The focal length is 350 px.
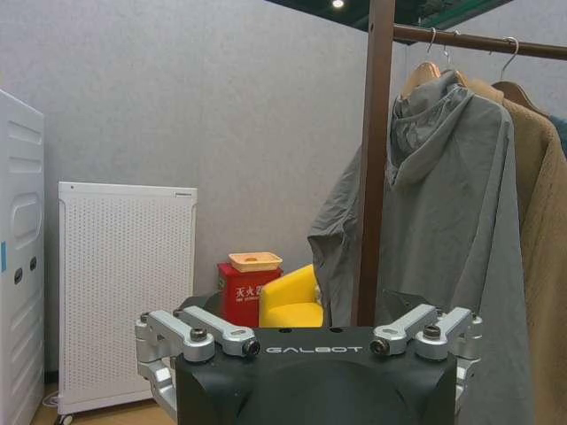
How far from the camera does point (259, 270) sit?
1958 millimetres

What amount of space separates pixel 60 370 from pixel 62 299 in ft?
0.978

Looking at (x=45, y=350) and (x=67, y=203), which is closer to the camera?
(x=67, y=203)

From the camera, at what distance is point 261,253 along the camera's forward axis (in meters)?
2.184

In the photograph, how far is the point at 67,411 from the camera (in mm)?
1514

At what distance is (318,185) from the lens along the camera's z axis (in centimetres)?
234.3

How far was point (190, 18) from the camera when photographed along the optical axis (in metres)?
1.887

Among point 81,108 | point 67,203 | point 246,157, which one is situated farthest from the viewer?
point 246,157

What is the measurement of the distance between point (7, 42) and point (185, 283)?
1362 millimetres

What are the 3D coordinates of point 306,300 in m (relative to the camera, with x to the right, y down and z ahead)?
(0.120, 0.468, 1.954)

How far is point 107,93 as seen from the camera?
5.766 feet

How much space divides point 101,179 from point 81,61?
57.9 cm

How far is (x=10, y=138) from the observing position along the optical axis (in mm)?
1065

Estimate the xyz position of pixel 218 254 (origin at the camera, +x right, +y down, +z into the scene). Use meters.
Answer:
(-0.403, 0.226, 2.095)

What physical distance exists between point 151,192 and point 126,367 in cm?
81.7

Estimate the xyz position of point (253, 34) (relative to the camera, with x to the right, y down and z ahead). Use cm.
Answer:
(-18.7, -107.9, 204.3)

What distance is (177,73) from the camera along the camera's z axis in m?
1.892

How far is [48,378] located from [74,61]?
1.578 m

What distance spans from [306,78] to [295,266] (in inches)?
48.10

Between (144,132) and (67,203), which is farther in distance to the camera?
(144,132)

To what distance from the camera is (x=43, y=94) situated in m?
1.643

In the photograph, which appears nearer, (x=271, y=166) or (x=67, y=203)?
(x=67, y=203)

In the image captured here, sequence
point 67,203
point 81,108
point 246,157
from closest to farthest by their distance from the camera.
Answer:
point 67,203 → point 81,108 → point 246,157
